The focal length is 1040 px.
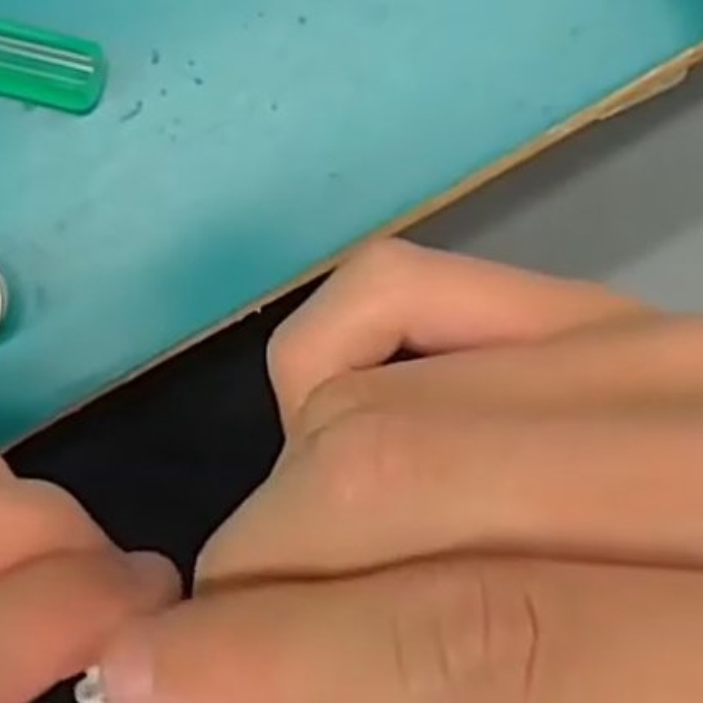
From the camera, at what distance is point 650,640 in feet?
0.38

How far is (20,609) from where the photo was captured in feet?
0.44

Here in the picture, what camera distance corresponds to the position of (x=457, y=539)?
0.13 meters

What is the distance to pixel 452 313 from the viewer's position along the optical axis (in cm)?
16.2

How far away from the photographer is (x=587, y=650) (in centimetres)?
11.5

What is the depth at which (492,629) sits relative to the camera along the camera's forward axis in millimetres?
114

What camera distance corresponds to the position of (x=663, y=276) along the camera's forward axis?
1001mm

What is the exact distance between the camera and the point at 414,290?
16.1 centimetres

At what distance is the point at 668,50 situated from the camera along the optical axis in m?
0.23

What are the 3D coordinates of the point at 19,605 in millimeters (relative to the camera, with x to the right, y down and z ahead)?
(-43, 32, 134)

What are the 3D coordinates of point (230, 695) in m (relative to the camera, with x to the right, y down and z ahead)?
(-0.014, 0.037, 0.121)

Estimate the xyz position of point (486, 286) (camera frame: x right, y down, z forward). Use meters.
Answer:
(0.019, -0.011, 0.163)

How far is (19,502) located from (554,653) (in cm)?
7.8
